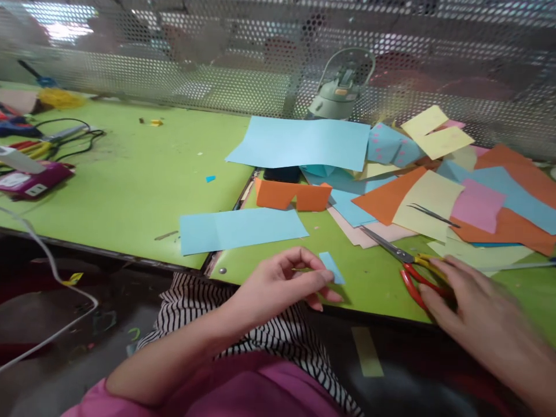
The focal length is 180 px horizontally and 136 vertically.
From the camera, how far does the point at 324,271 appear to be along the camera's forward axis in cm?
18.9

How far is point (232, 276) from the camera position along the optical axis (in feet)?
0.81

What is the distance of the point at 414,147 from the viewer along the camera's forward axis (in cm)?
42.4

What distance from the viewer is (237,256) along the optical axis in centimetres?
26.6

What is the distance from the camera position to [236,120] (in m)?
0.54

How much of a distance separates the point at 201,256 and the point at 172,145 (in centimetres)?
37.6

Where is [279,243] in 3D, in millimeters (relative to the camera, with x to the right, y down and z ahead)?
(1, 74, 291)

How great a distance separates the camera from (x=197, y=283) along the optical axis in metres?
0.46

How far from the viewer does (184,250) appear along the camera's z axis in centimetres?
25.3

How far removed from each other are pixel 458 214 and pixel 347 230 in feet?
0.82

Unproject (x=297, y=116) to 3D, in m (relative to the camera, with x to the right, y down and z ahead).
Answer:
(0.058, -0.363, 0.554)

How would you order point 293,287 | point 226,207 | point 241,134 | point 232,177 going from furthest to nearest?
point 241,134 → point 232,177 → point 226,207 → point 293,287

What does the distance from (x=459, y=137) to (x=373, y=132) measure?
0.468 feet

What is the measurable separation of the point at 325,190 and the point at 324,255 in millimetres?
181

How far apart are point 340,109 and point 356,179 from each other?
0.22 metres

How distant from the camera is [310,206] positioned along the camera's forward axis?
0.34 m

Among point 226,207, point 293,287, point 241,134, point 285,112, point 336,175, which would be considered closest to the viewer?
point 293,287

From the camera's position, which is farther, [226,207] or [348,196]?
[348,196]

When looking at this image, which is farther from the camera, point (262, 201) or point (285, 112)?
point (285, 112)

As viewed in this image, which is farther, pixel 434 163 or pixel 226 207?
pixel 434 163

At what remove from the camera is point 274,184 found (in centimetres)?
32.0

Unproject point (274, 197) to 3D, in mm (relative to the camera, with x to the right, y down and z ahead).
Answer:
(-7, -25, 324)

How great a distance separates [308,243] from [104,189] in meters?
0.39
